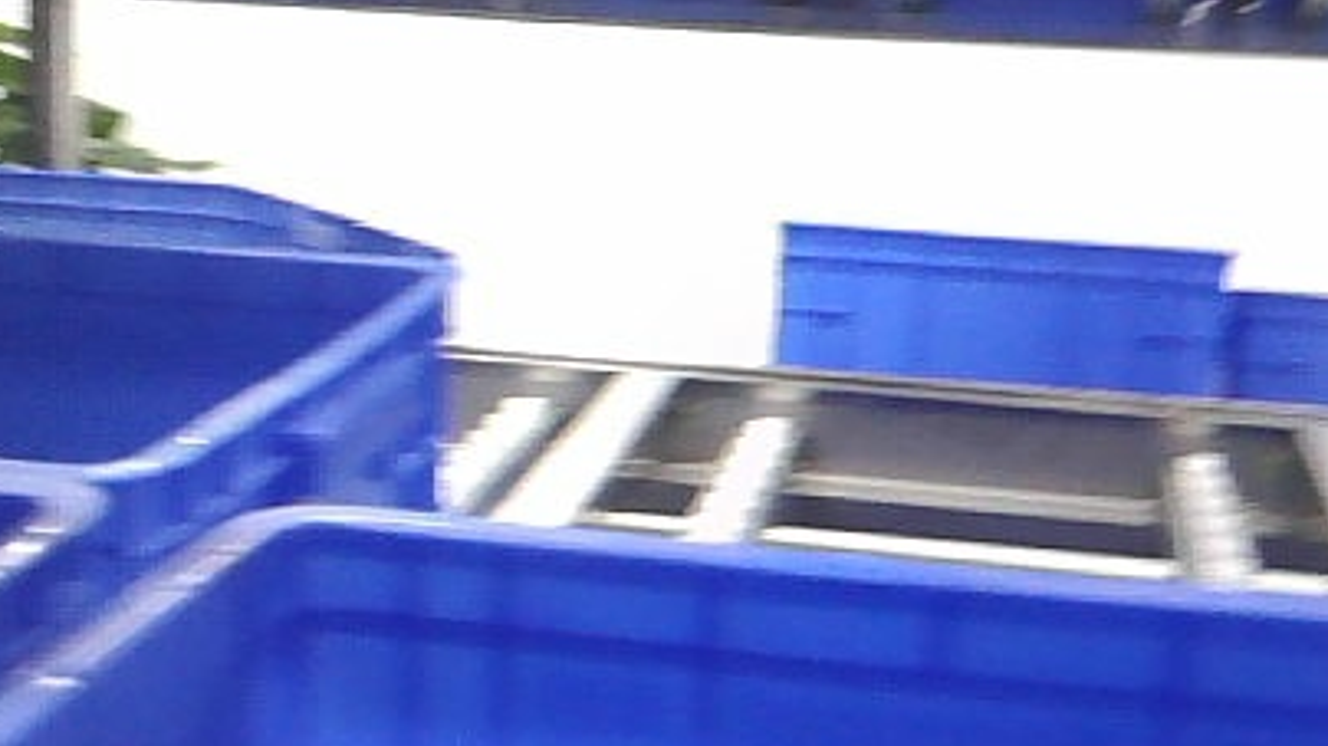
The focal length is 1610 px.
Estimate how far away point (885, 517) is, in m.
1.03
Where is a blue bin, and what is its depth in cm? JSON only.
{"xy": [872, 297], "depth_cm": 119.5}
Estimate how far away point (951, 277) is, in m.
1.18
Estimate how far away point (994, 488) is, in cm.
101.8
